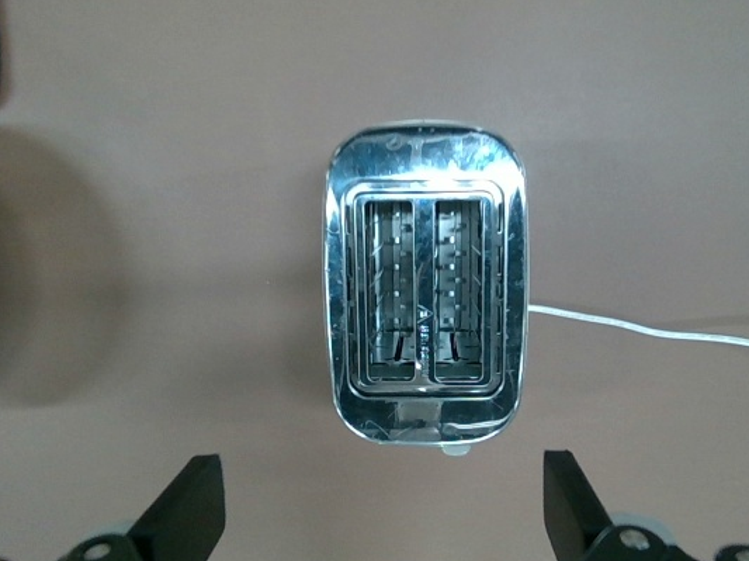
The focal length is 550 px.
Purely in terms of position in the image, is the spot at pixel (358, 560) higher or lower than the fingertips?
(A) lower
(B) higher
A
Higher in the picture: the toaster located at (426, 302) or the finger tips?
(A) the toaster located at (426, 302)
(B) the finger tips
A
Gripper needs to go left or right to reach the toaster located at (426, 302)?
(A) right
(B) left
A
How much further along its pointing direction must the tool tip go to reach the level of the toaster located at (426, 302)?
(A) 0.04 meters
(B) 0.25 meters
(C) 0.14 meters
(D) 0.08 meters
B
